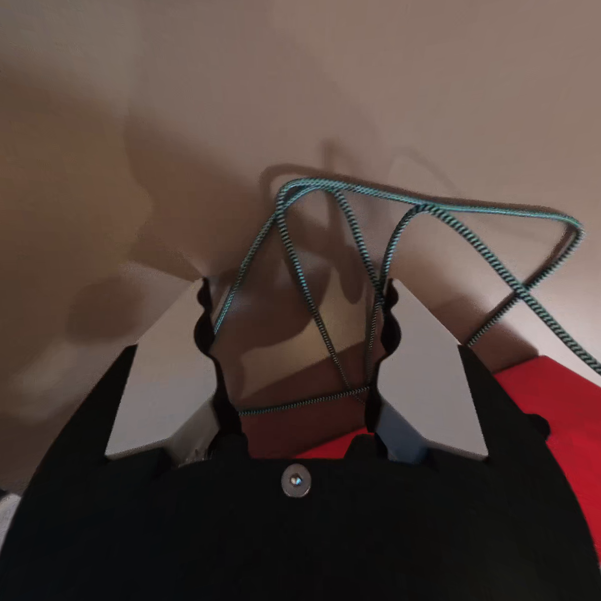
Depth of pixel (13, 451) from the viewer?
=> 0.203 meters
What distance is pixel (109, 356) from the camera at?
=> 0.169 meters
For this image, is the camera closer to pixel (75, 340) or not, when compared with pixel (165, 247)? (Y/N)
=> N
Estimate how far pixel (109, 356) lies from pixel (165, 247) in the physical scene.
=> 0.088 meters
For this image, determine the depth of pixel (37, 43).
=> 0.101 meters
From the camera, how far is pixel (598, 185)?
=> 0.138 meters
